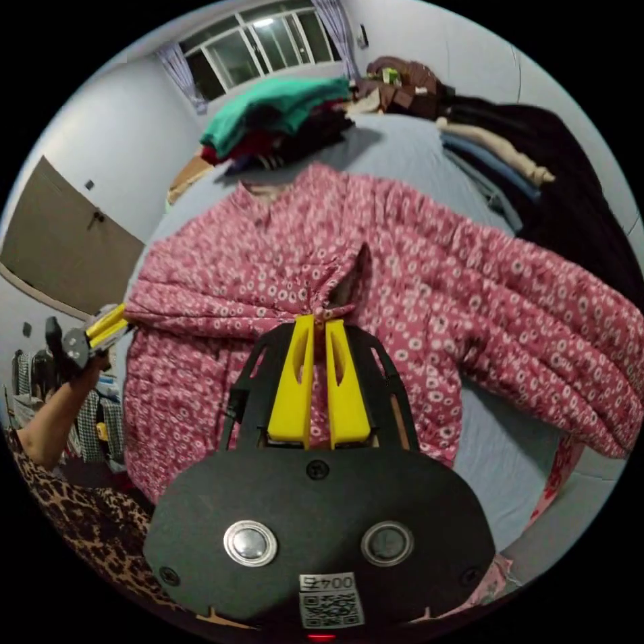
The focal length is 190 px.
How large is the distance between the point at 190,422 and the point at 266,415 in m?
0.193

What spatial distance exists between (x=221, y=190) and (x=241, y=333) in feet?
1.394

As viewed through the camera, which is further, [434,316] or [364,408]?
[434,316]

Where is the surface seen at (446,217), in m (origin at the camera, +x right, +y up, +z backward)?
(0.134, 0.115, -0.160)

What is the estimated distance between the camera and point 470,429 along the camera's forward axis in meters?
0.138

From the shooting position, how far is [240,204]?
0.274 meters

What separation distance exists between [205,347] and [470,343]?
0.890ft

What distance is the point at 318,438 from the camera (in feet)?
0.465

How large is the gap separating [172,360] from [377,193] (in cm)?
34.4

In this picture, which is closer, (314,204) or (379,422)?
(379,422)

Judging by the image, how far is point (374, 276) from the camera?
179 millimetres

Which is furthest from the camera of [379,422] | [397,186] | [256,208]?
[256,208]

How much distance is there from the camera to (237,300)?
0.194m

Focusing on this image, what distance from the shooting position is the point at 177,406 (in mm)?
182

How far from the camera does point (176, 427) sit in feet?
0.574

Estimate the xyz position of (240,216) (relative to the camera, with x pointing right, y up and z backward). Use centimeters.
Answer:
(-13.3, 17.4, -26.7)

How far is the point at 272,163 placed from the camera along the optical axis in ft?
1.069

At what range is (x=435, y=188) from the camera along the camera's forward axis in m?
0.238

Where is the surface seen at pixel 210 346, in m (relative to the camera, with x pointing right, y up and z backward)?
(-0.131, -0.028, -0.198)

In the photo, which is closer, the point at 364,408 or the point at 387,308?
the point at 364,408

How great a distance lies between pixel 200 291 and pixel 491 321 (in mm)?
310

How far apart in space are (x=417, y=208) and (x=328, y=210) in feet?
0.359

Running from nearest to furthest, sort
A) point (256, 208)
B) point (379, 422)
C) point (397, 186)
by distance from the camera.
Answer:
1. point (379, 422)
2. point (397, 186)
3. point (256, 208)
